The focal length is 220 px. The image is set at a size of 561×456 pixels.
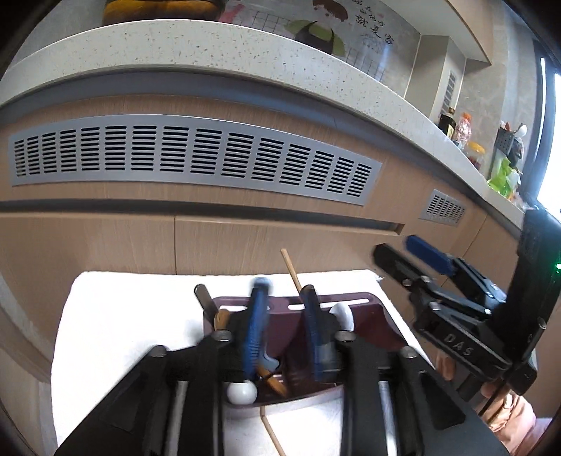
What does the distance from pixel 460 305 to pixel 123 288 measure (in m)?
0.373

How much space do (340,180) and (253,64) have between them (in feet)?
0.658

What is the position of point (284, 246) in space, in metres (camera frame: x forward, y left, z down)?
(0.345, -0.005, 0.014)

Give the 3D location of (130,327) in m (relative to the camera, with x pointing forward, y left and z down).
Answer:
(0.203, 0.189, 0.113)

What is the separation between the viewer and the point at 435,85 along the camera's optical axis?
1.983 ft

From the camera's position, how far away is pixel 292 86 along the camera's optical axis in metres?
0.184

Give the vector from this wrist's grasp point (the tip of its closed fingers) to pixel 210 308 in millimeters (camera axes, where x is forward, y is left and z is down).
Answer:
(15, 51, 17)

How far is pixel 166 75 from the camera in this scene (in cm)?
15.2

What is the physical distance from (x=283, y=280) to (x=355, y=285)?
15.0 centimetres

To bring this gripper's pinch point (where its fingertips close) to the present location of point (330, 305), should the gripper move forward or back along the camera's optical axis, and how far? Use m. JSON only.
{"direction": "forward", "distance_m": 0.074}

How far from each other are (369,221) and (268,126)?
0.264 meters

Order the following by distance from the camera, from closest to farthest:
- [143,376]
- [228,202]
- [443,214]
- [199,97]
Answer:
[143,376] < [199,97] < [228,202] < [443,214]

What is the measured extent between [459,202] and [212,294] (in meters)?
0.662

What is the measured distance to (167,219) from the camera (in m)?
0.257

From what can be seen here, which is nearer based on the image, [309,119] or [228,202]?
[309,119]

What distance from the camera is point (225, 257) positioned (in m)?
0.322

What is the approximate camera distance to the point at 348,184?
1.018 ft

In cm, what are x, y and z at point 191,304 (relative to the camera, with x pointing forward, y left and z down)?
(27.0, 12.4, 9.3)

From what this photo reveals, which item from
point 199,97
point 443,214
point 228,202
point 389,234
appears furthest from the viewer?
point 443,214

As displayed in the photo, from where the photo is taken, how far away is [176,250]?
0.938ft

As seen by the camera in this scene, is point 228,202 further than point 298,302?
Yes

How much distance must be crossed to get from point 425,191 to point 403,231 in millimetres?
105

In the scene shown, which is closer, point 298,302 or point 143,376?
point 143,376

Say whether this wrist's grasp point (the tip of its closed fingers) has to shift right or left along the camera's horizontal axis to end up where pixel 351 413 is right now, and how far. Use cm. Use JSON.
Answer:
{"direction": "right", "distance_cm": 1.9}

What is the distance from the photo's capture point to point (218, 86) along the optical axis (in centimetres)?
18.1

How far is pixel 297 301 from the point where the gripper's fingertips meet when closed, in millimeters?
70

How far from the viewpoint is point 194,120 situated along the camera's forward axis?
19.5 centimetres
